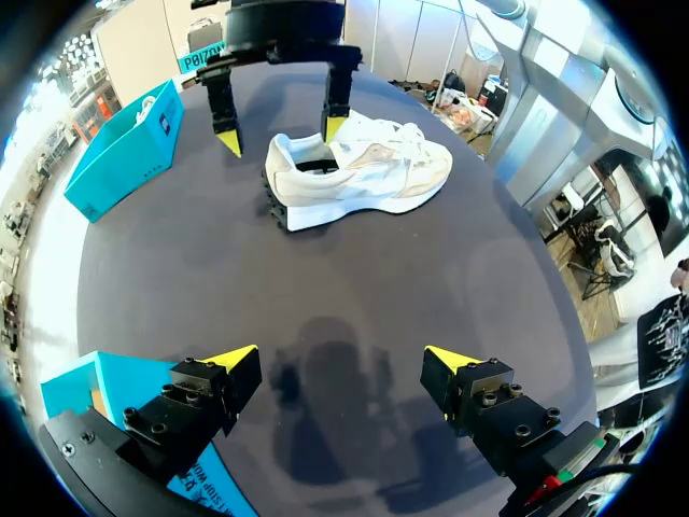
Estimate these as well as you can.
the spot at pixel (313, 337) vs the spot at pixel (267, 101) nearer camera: spot at pixel (313, 337)
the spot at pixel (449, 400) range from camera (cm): 7.3
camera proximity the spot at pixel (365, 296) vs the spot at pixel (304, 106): spot at pixel (365, 296)
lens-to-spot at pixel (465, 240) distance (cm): 31.1
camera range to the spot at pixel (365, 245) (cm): 30.0
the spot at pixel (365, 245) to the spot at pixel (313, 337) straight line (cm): 13.6
